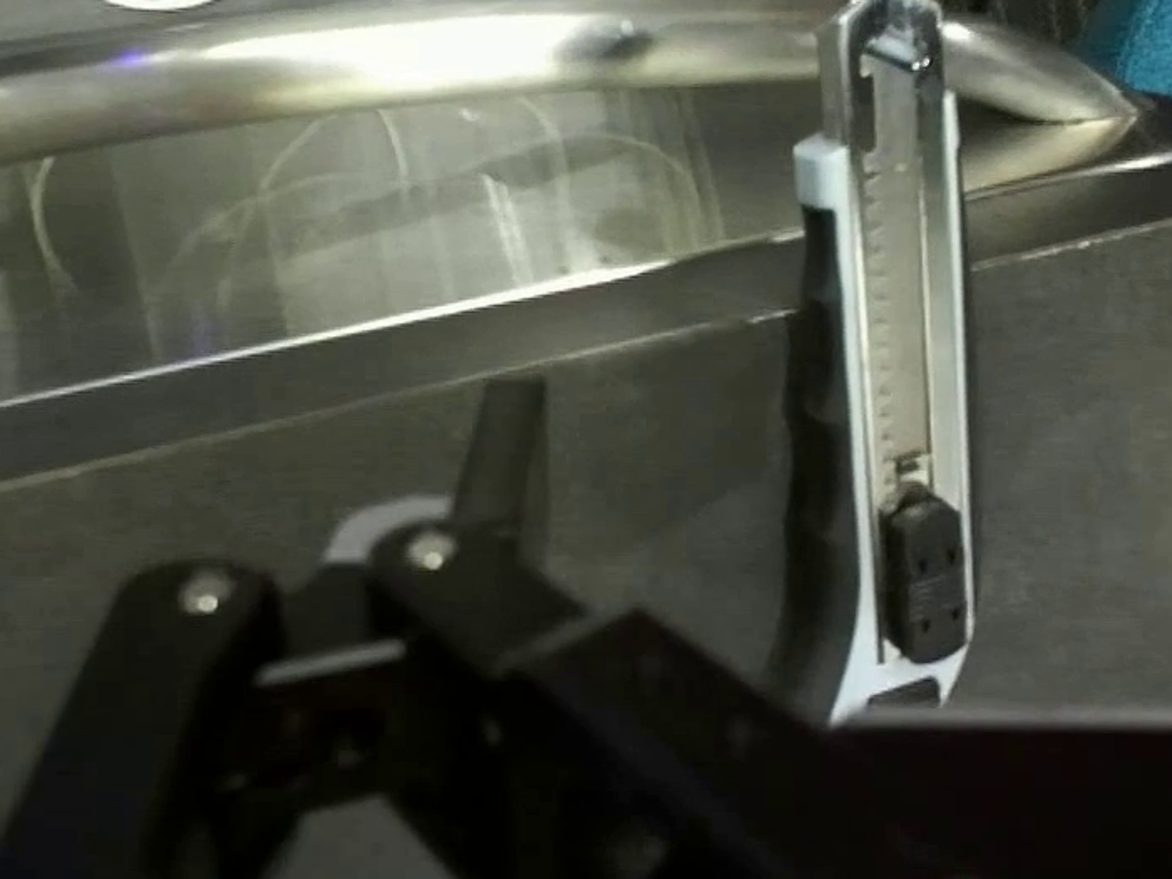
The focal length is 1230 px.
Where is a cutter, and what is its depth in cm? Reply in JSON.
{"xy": [894, 354], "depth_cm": 24.1}
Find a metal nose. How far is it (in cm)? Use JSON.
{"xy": [891, 51], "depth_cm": 22.4}
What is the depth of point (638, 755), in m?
0.082
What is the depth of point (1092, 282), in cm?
27.3
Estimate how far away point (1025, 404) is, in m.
0.277
